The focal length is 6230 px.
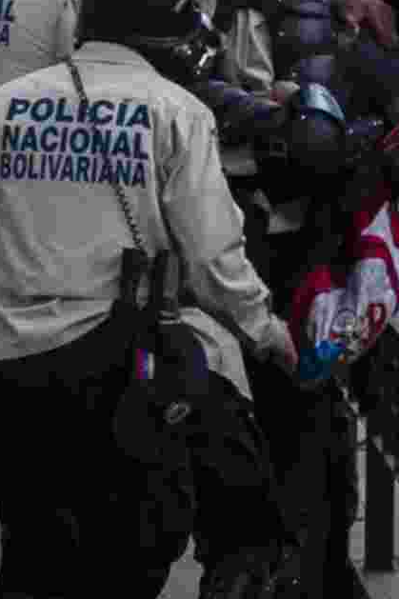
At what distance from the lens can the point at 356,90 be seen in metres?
13.6

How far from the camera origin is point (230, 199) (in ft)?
37.1

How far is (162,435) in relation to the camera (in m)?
10.9

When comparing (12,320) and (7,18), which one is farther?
(7,18)

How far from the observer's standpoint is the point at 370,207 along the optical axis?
44.6 feet

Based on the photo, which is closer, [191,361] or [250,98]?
[191,361]

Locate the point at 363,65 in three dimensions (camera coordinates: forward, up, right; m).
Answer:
(13.54, 0.51, 0.36)

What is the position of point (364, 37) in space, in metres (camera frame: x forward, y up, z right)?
(13.70, 0.58, 0.36)

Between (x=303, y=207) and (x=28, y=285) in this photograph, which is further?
(x=303, y=207)

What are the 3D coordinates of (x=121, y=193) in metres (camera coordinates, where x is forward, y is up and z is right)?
(11.06, 0.19, -0.14)

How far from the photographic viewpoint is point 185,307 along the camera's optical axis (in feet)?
37.8

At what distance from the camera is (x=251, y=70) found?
1373 cm

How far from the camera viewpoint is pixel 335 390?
14.1m

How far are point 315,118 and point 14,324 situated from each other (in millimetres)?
1782

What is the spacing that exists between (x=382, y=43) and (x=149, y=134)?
2.73 meters

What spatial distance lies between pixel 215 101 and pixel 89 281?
206 cm

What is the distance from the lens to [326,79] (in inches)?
532

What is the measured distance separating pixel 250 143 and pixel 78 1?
1.67ft

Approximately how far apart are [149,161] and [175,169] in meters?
0.05

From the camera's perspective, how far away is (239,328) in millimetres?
11334

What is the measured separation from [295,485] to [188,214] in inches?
119
